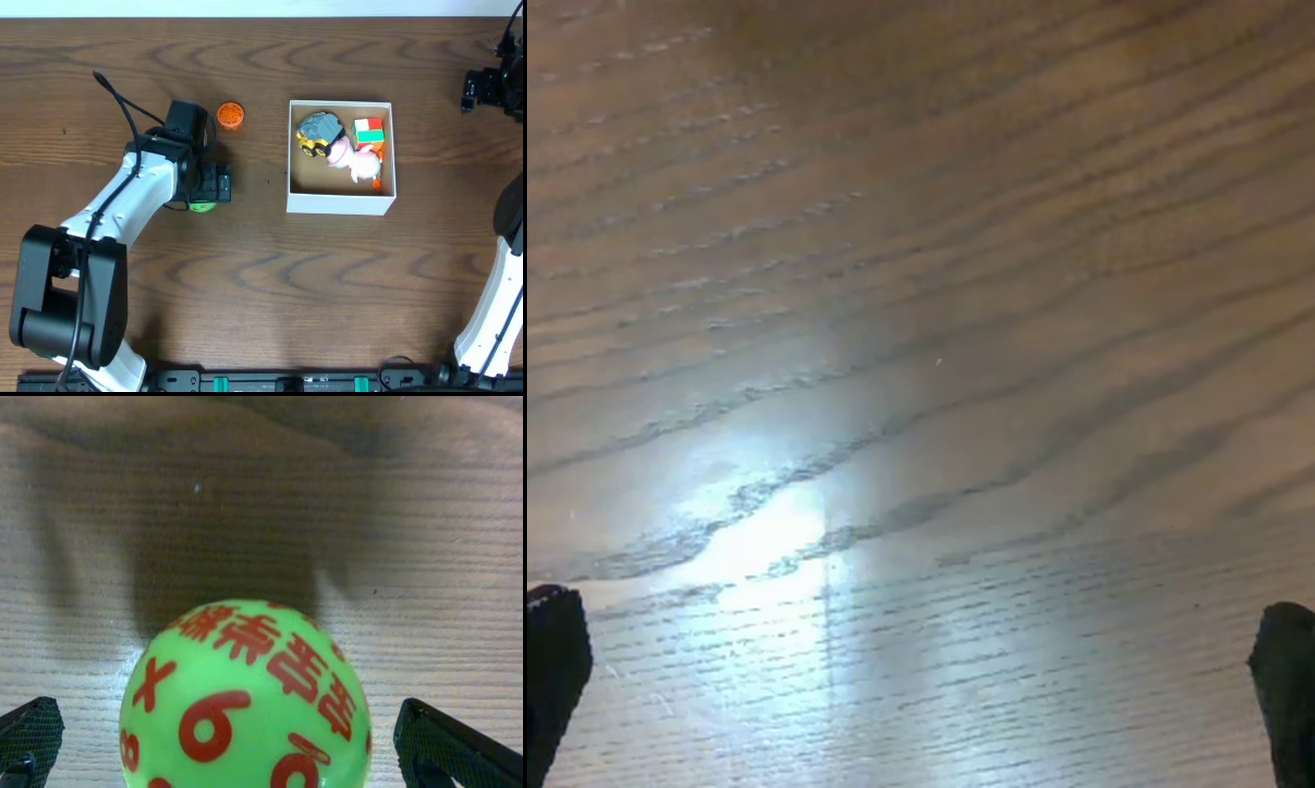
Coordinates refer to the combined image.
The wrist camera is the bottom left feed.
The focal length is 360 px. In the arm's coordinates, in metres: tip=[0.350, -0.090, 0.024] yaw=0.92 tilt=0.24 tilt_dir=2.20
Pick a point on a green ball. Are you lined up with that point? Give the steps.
Green ball: pixel (242, 690)
Where the gripper would land: (219, 717)
Offset right in the image ≈ 0.003 m
Offset up in the image ≈ 0.019 m
Image right, in the arm's axes = (cos(yaw), sin(yaw)) = (cos(0.92), sin(0.92)) = (0.606, 0.796)
Image up, in the arm's axes = (-sin(yaw), cos(yaw)) = (-0.796, 0.606)
Move = offset right × image right + offset up × image up = 0.003 × (0.606, 0.796) + 0.019 × (-0.796, 0.606) = (-0.013, 0.014) m
Goal = tip + move = (0.350, -0.090) + (-0.013, 0.014) = (0.337, -0.076) m
Length of the move = √((-0.013)² + 0.014²) = 0.019 m
Lined up (within 0.02 m)? 0.019 < 0.02, so yes
